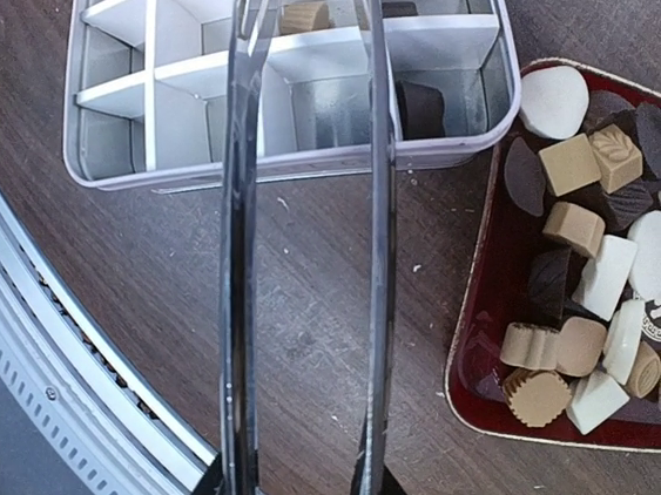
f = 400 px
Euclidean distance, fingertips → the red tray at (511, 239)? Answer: around 5.1 inches
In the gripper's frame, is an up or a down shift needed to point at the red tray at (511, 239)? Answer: up
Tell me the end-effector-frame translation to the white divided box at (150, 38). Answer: 2.4 inches left, 4.4 inches up, 4.0 inches forward
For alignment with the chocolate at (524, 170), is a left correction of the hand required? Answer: no
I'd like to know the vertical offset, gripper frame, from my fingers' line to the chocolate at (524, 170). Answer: 2.4 inches up
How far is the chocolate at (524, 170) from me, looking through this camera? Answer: around 5.6 inches
